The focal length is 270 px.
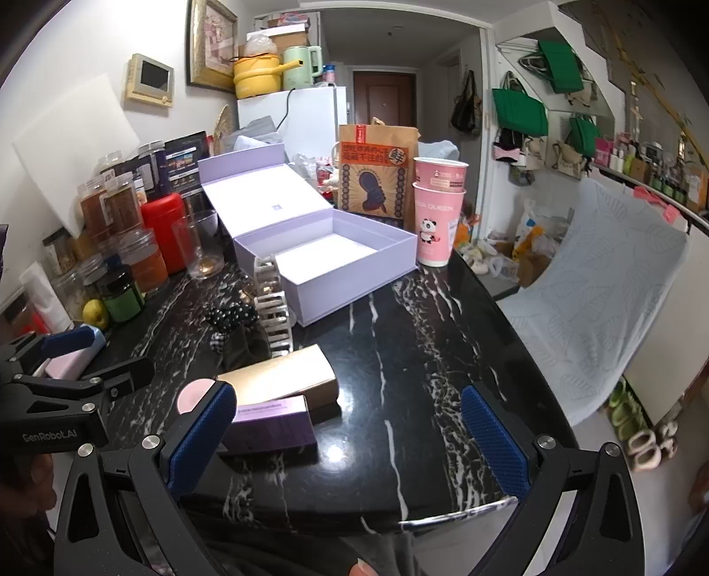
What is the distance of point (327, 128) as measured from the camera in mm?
1062

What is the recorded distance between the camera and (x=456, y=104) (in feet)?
5.957

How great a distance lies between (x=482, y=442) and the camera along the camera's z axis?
0.276 feet

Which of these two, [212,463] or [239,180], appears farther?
[239,180]

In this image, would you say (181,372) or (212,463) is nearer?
(212,463)

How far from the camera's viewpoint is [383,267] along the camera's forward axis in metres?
0.387

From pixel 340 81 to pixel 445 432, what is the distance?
4221 mm

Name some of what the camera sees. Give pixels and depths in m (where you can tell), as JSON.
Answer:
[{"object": "pale cushion", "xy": [589, 301]}, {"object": "open lilac box", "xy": [328, 257], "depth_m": 0.482}, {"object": "round pink compact", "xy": [192, 395]}, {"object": "black marble table", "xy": [398, 355], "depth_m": 0.289}, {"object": "polka-dot scrunchie", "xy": [232, 315], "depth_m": 0.273}, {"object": "small purple box", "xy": [270, 421], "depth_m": 0.177}]

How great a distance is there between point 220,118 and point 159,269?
1.956 feet

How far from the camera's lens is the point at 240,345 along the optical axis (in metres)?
0.245

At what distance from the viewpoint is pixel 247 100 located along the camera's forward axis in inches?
37.12

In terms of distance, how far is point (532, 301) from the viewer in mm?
731

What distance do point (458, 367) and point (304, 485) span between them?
0.632 ft

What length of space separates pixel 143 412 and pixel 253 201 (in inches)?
17.18

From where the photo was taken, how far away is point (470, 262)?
189.5cm

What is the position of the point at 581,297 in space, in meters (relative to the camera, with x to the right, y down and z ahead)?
(0.663, -0.015, 0.572)

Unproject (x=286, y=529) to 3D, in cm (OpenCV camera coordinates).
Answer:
(-4.5, 16.5, 14.4)

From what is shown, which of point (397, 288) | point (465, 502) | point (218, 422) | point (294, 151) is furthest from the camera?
point (294, 151)
